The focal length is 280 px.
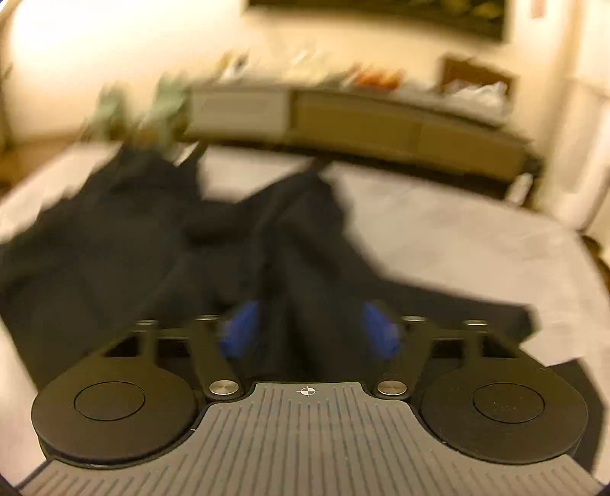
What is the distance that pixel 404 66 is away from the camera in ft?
4.197

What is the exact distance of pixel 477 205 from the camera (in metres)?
0.397

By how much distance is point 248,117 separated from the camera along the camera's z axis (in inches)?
52.43

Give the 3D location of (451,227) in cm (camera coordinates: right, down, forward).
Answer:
(18.8, -2.1, 34.8)

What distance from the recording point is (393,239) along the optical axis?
0.325 metres

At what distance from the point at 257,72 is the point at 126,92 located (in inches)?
49.82

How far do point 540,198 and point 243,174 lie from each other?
5.321 feet

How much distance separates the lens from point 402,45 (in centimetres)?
120.4

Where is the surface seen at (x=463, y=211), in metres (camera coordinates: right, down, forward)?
(0.226, -0.048, 0.378)

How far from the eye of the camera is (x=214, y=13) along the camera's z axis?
4.096ft

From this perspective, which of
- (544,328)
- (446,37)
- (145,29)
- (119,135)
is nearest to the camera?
(544,328)

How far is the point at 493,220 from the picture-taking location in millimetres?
369

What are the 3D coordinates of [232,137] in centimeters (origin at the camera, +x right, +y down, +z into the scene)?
(-43.2, -57.9, 143.7)

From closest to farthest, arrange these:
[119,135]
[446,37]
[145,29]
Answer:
[446,37] < [145,29] < [119,135]

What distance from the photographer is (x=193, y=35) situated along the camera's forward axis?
1.357m

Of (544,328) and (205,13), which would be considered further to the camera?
(205,13)

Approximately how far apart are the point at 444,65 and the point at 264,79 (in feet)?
3.147

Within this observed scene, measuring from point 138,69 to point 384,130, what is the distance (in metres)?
1.871

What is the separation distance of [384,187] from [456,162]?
0.975m

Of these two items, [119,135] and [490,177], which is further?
[119,135]

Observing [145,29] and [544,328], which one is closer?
[544,328]

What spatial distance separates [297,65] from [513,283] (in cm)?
136.7

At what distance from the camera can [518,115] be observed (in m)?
1.218
